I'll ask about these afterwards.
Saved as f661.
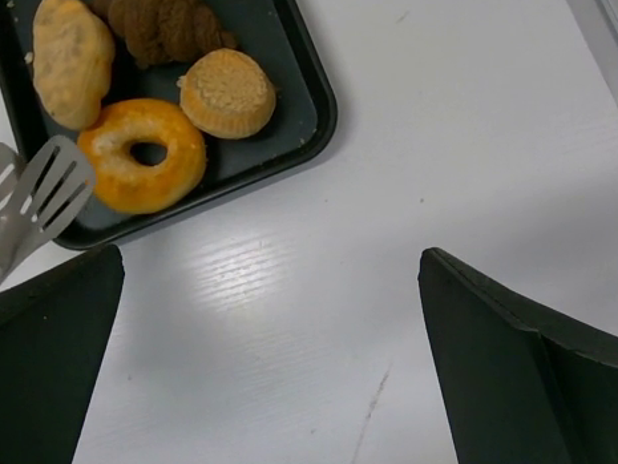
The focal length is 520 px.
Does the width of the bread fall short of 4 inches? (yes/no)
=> Yes.
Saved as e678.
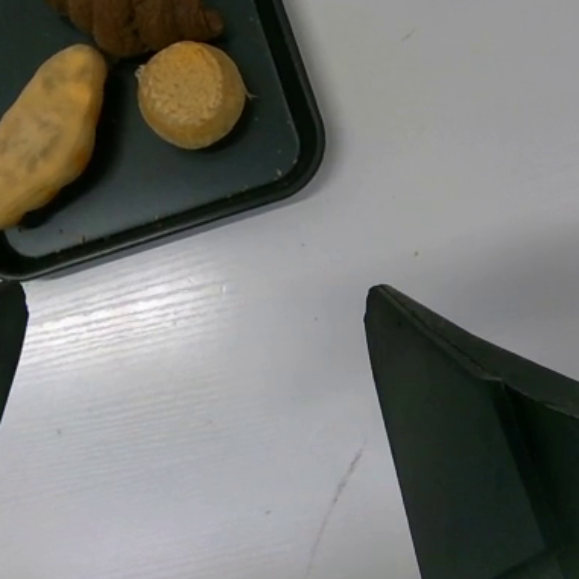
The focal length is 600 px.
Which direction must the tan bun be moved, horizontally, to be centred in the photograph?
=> Right.
